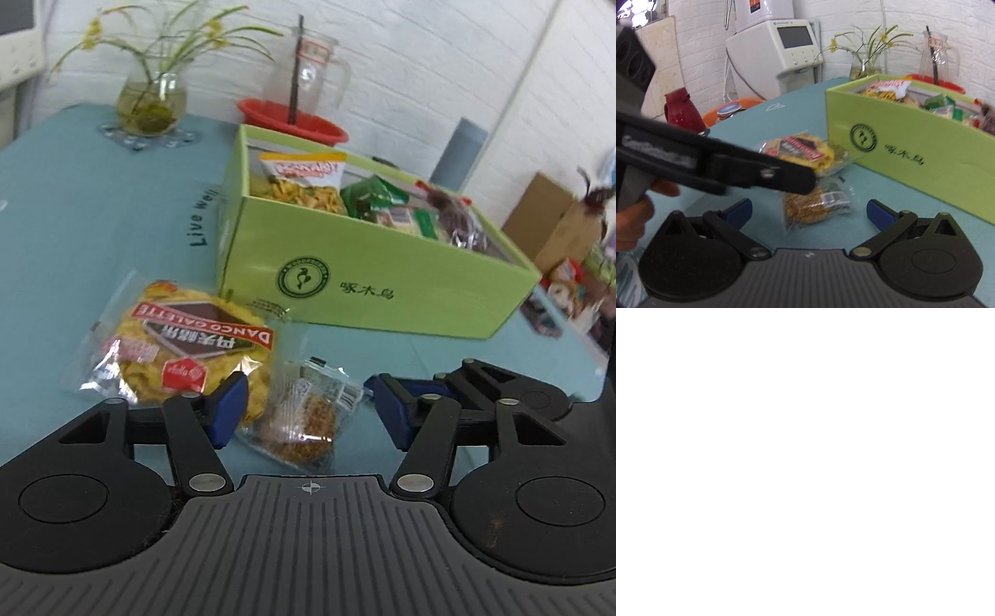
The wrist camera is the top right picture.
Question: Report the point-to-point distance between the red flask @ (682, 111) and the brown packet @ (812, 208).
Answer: 527 mm

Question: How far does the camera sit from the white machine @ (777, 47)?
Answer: 533 mm

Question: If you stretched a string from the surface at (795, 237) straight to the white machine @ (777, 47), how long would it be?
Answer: 613 mm

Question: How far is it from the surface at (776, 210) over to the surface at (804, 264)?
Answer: 132 mm

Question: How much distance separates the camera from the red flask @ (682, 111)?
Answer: 431 mm

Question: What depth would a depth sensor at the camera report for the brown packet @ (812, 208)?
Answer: 152 mm

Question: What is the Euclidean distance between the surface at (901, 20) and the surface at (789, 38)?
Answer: 417 mm

